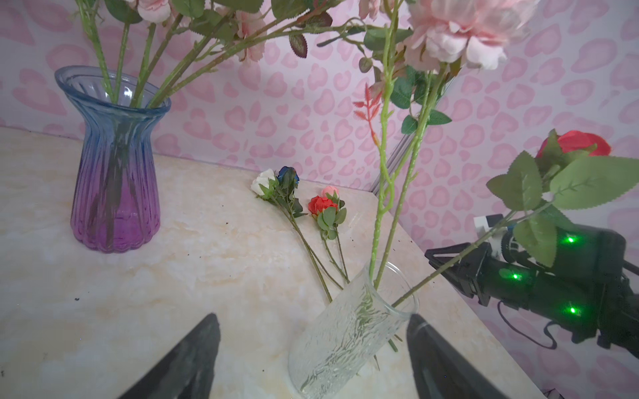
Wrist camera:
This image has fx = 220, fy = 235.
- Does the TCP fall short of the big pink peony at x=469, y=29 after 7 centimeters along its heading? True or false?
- true
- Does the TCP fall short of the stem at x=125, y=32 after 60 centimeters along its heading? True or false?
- false
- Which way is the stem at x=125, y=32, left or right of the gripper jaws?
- left
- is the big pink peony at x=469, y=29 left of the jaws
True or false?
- false
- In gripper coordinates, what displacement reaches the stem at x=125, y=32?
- left by 21.6 centimeters, up by 13.5 centimeters, forward by 26.1 centimeters
